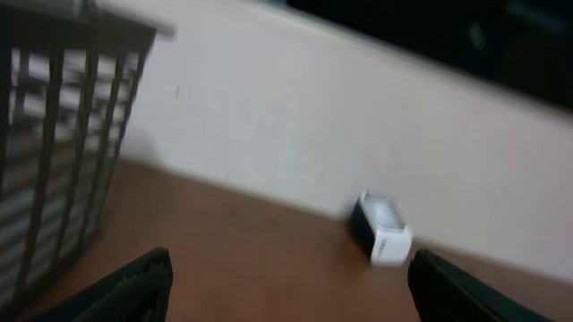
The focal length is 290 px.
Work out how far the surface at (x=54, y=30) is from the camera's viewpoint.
Looks like 15.9cm.
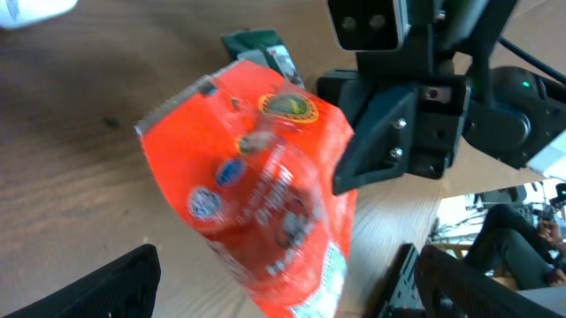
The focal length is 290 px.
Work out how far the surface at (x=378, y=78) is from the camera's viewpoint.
Looks like 19.9cm.
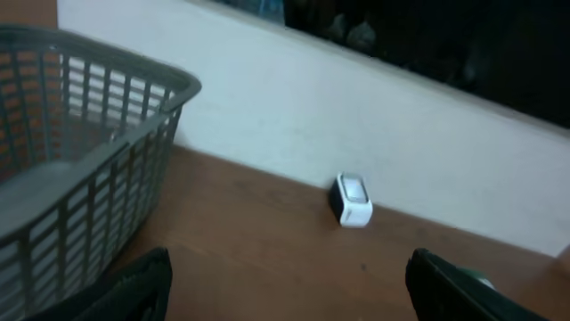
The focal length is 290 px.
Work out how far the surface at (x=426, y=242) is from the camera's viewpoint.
Looks like 79.7cm.
